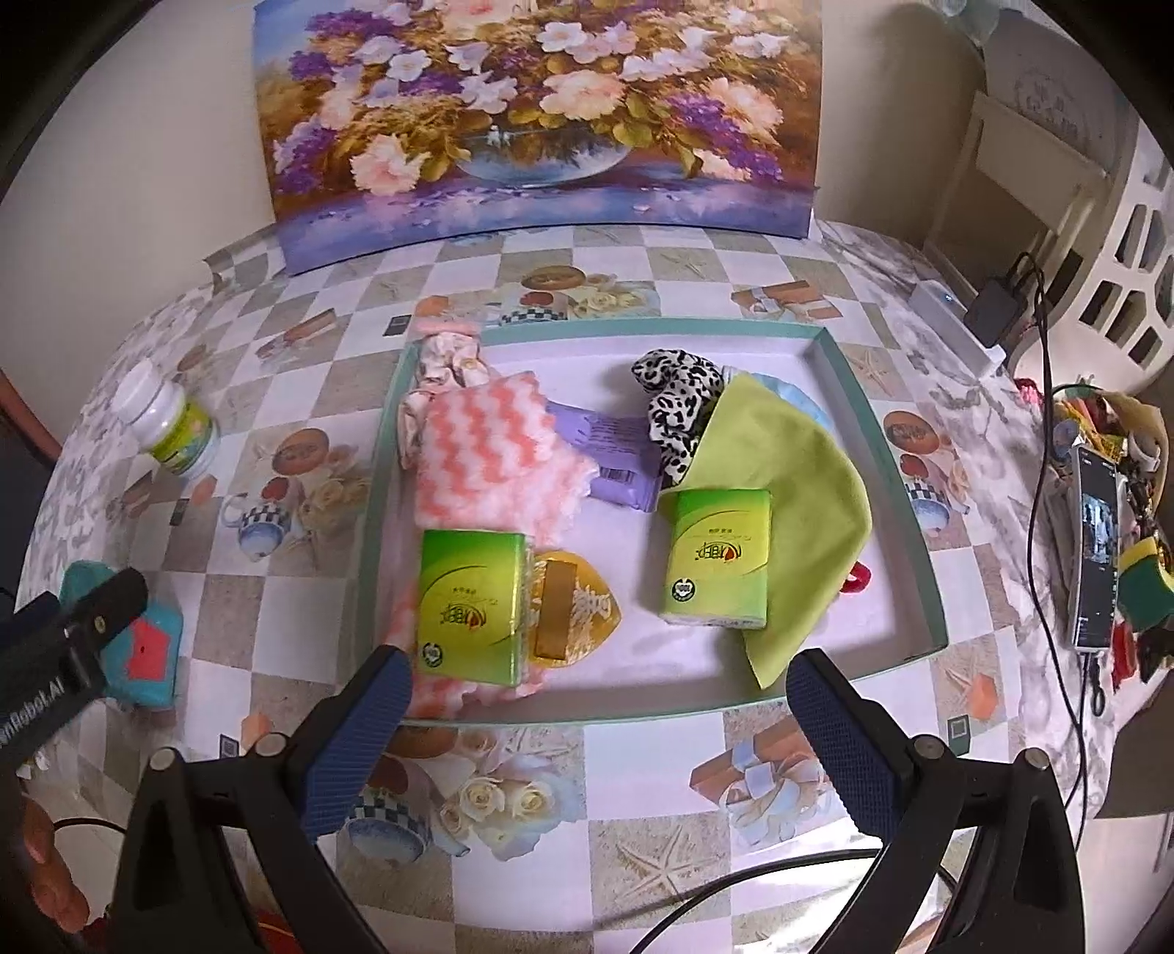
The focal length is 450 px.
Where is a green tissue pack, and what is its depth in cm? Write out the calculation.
Position in the image: (475, 574)
Endpoints: (468, 680), (477, 531)
Size in the image = sqrt((477 - 468)**2 + (680 - 531)**2) = 149 px
Actual size ~ 6.2 cm
Depth = focal length * actual size / size in the image = 450 * 6.2 / 149 = 18.7 cm
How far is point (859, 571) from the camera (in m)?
0.201
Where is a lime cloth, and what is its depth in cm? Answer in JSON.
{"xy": [760, 442], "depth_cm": 21.0}
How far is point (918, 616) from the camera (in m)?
0.201
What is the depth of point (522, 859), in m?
0.165
